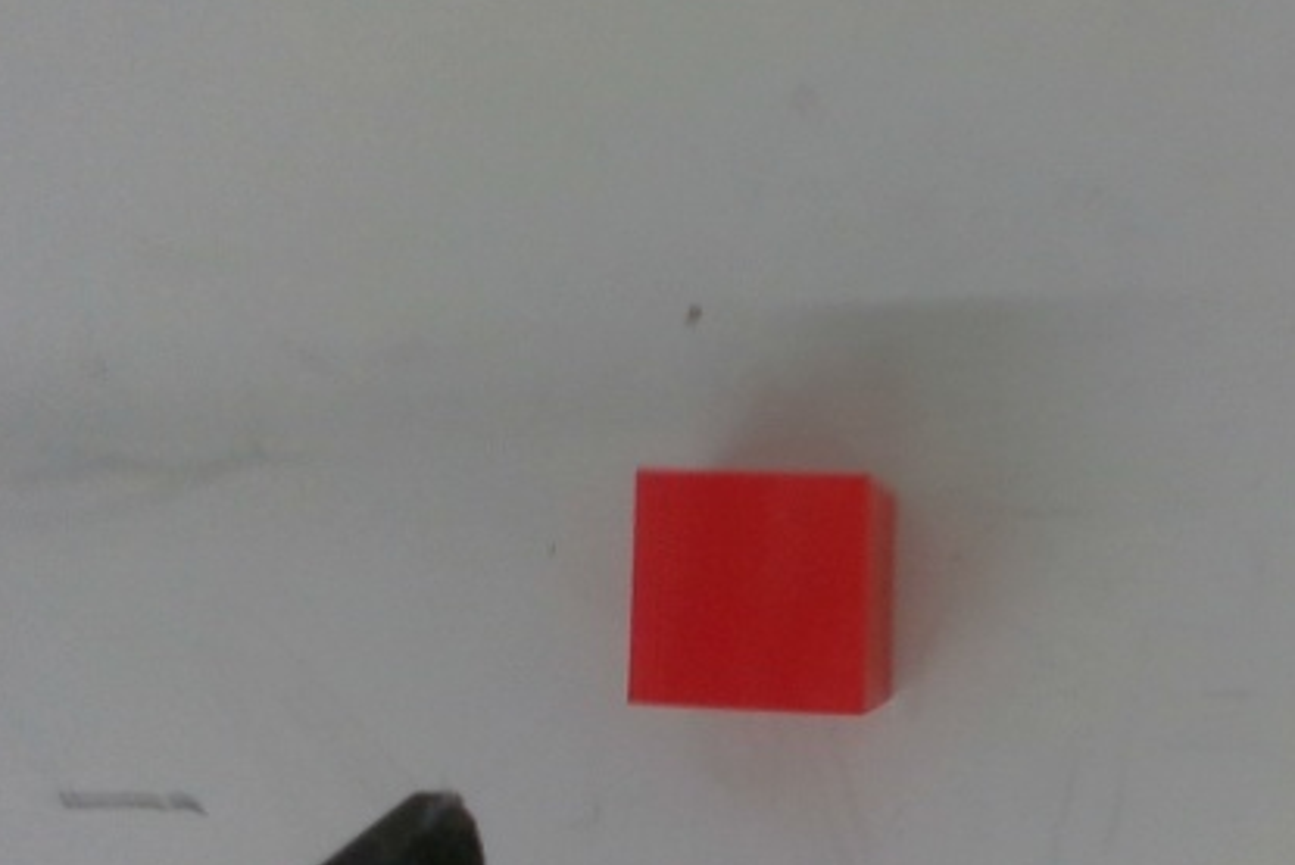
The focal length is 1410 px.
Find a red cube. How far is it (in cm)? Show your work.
Location: (759, 541)
Edge pixels: (757, 707), (765, 473)
Size in pixels = sqrt((765 - 757)**2 + (707 - 473)**2) = 234 px
Physical size ~ 4.7 cm
Depth = focal length * physical size / size in pixels = 1410 * 4.7 / 234 = 28.3 cm
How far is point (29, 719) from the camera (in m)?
0.359
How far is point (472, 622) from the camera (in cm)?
34.4
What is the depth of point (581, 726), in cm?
33.9
